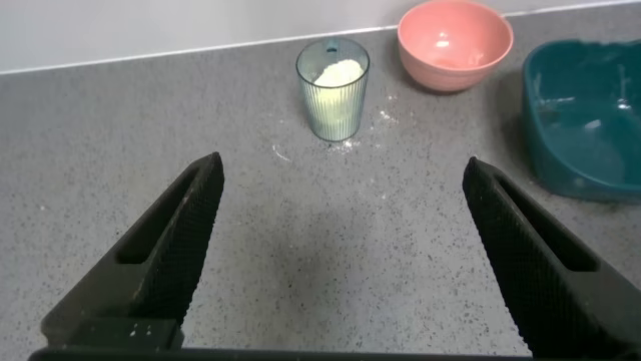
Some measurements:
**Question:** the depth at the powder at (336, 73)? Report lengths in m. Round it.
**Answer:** 0.40 m.

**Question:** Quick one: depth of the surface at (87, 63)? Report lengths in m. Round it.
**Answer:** 0.58 m.

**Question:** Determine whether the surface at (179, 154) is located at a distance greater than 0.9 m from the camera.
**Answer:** Nope.

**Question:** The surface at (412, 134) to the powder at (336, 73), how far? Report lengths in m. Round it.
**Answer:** 0.13 m.

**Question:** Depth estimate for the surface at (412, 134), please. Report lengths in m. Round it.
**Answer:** 0.44 m.

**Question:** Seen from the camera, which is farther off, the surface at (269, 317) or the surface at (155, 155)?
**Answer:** The surface at (155, 155).

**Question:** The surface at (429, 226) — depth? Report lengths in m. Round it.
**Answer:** 0.37 m.

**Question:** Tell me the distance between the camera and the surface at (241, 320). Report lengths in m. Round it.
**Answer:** 0.34 m.

